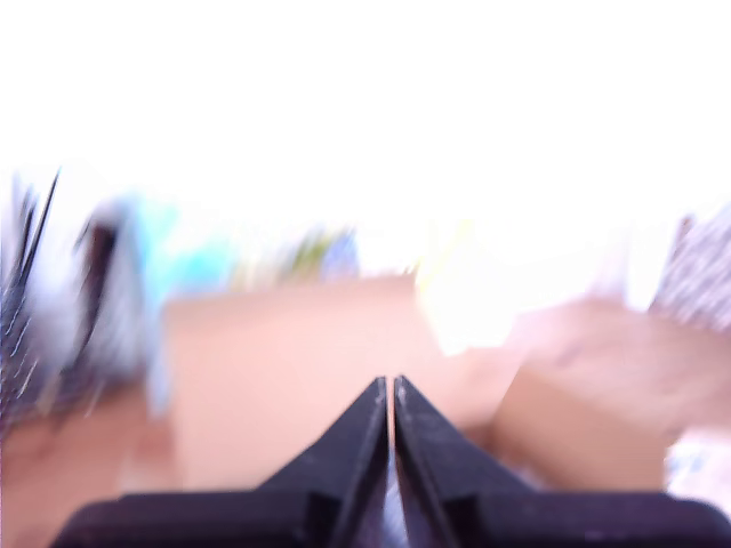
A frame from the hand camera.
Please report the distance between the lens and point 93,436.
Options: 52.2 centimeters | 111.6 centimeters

52.2 centimeters

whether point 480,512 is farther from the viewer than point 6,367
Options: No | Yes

No

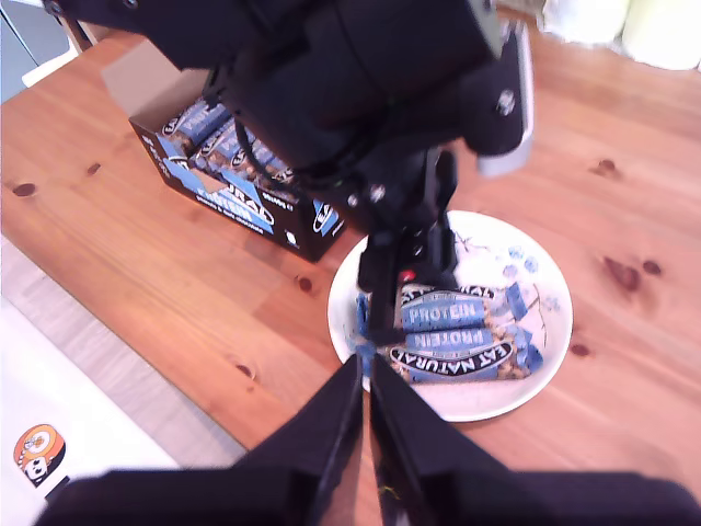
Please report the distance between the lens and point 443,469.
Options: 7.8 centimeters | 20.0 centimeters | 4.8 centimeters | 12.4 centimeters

7.8 centimeters

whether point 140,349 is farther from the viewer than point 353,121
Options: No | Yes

Yes

